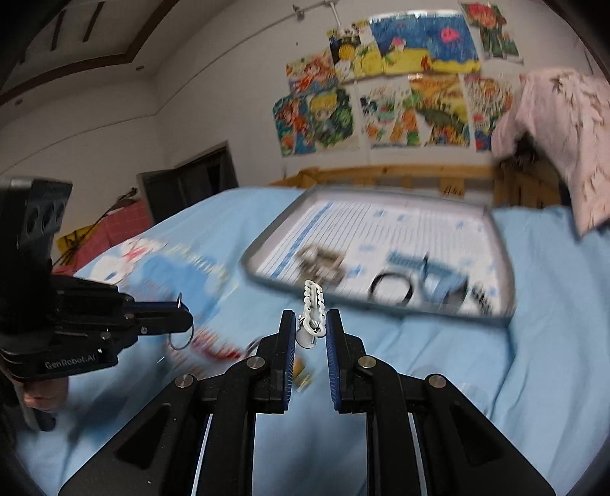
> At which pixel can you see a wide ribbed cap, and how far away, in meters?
wide ribbed cap not visible
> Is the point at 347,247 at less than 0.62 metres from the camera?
yes
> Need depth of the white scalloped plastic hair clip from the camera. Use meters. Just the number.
0.133
